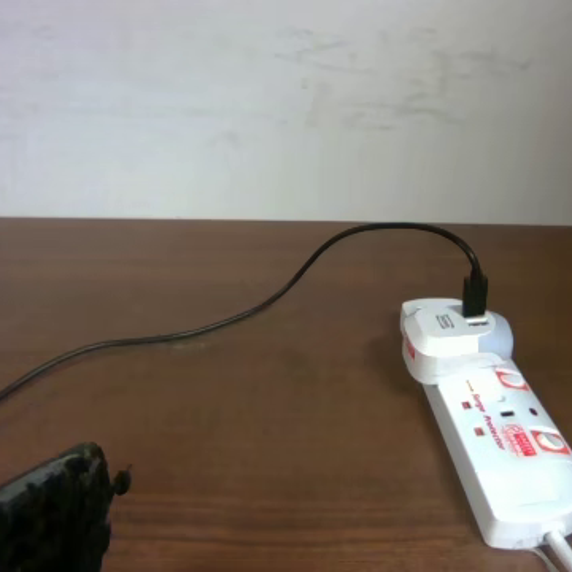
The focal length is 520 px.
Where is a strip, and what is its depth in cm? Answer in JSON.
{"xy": [504, 447], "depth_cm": 29.1}
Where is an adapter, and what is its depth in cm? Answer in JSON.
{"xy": [458, 336], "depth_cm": 33.2}
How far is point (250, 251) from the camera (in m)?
0.546
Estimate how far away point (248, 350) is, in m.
0.402
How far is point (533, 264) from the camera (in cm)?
54.8
